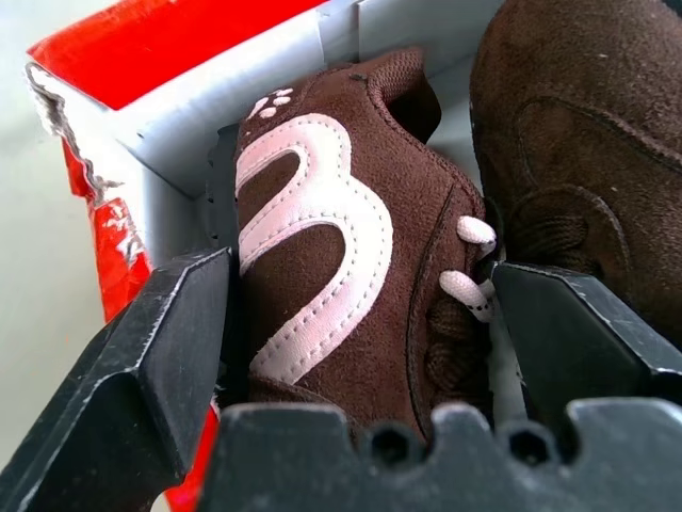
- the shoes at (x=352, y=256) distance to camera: 9.2 cm
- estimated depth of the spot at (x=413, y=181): 9.7 cm
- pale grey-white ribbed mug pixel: pale grey-white ribbed mug not found
